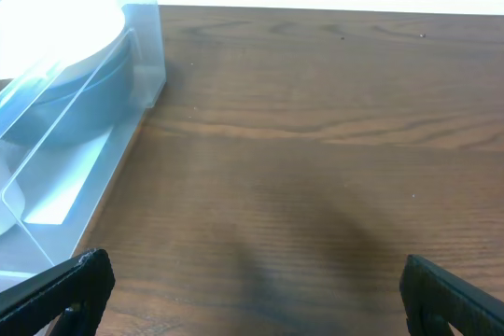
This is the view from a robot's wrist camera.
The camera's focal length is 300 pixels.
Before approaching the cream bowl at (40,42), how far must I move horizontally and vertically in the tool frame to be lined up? 23.7 cm to the left / 5.9 cm up.
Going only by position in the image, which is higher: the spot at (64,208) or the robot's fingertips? The spot at (64,208).
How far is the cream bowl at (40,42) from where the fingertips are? 37.6 cm.
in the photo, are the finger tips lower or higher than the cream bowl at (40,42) Lower.
